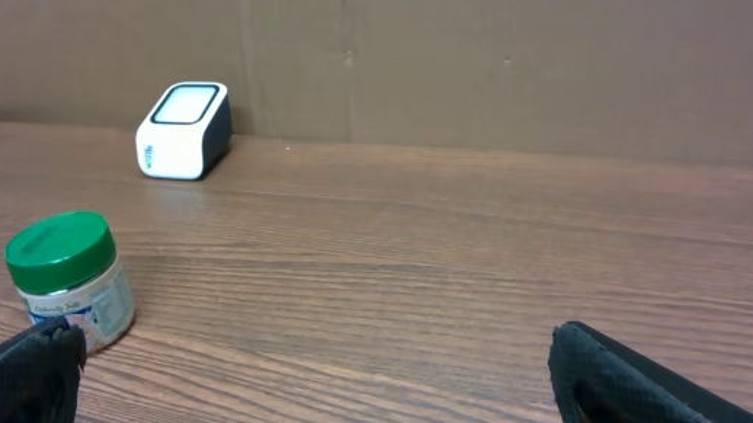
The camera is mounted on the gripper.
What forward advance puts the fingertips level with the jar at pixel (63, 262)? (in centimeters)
17.4cm forward.

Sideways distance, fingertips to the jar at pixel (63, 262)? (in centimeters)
It comes to 16.8cm to the left.

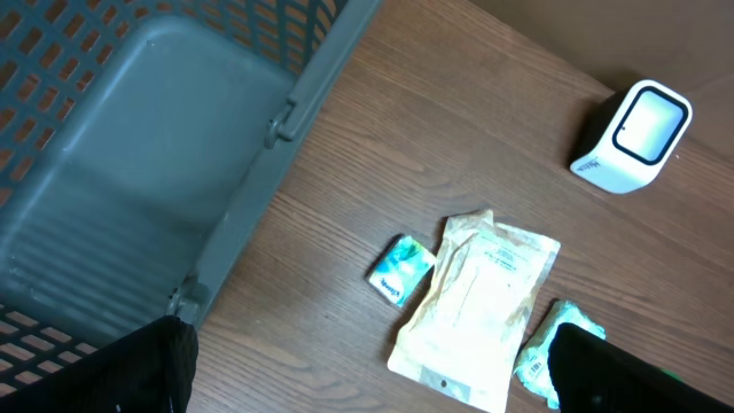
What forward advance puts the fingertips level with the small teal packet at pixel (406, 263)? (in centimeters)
29.6cm forward.

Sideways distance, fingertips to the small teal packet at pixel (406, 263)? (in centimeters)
It comes to 4.5cm to the right.

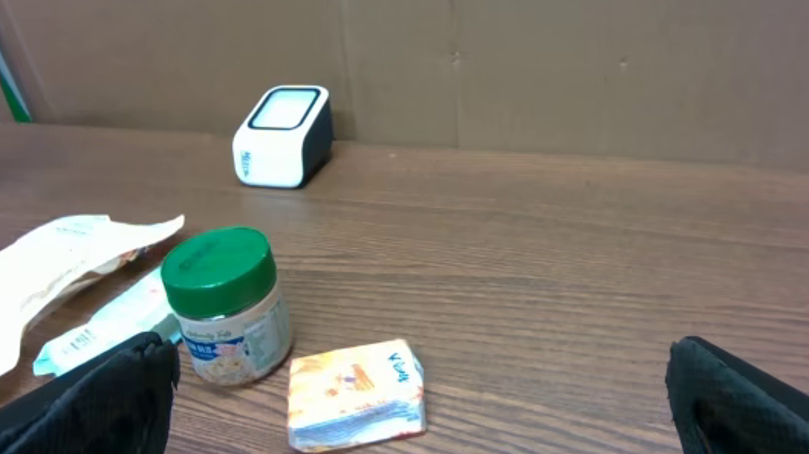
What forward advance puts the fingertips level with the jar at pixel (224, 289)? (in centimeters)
16.2cm forward.

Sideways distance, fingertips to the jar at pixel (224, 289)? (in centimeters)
It comes to 12.2cm to the left.

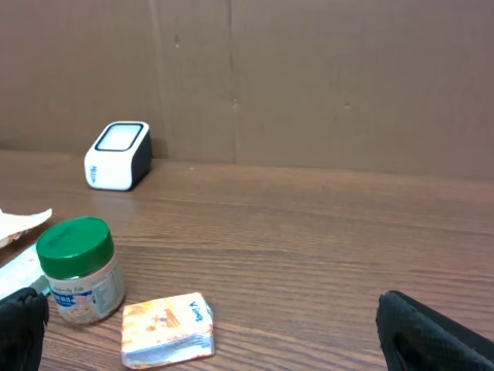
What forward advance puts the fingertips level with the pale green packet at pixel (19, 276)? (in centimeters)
20.8cm forward.

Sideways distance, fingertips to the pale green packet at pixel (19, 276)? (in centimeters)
It comes to 21.5cm to the left.

